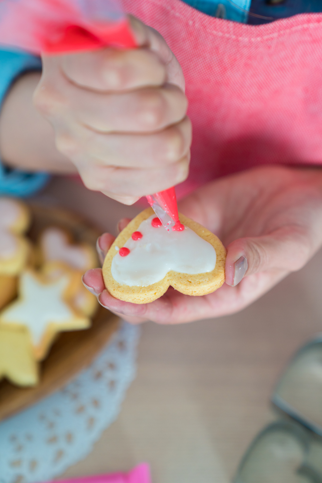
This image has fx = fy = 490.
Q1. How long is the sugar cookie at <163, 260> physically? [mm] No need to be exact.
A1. 61

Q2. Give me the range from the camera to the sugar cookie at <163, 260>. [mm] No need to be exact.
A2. 244

